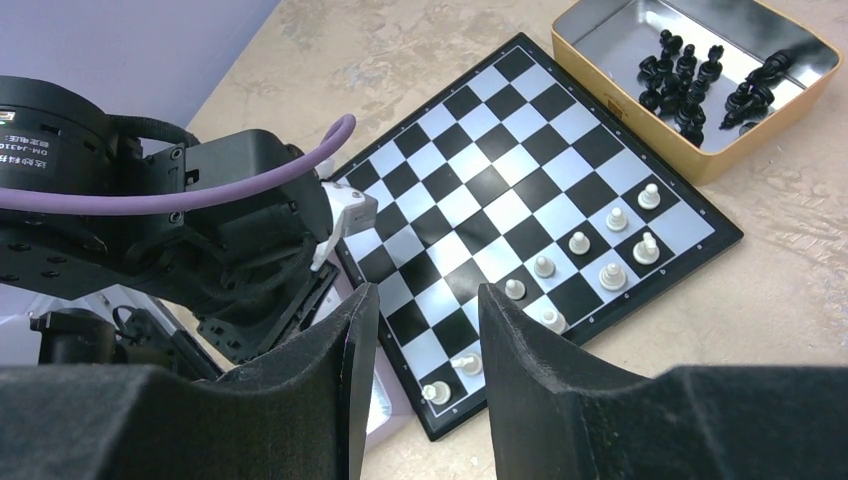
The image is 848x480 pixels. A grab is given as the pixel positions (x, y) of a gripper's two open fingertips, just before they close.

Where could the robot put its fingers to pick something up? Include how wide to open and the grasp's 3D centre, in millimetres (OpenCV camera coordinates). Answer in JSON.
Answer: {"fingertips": [[609, 298], [614, 259]], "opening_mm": 30, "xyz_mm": [134, 24, 323]}

